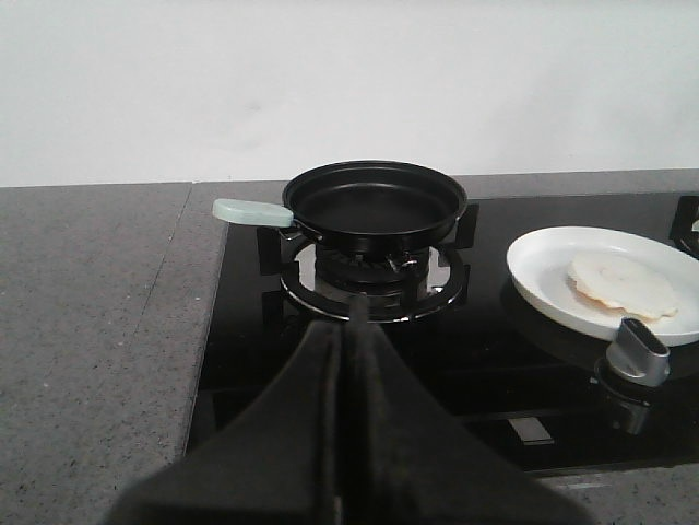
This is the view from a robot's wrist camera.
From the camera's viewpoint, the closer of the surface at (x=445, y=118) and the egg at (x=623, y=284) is the egg at (x=623, y=284).
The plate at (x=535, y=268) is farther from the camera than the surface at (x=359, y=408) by 43 cm.
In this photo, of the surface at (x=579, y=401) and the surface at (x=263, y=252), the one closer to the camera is the surface at (x=579, y=401).
